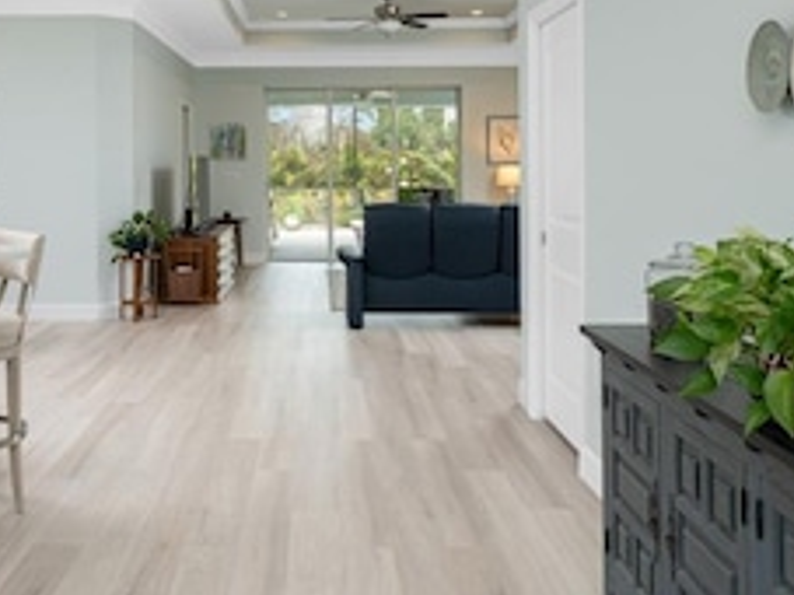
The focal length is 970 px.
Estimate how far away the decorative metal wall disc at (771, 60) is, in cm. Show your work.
Opposite edges: (770, 19), (767, 114)
Physical size ≈ 23.3 cm
Apparent size = √((770 - 767)² + (114 - 19)²) = 95 px
Distance = focal length × physical size / apparent size = 970 × 23.3 / 95 = 237.9 cm
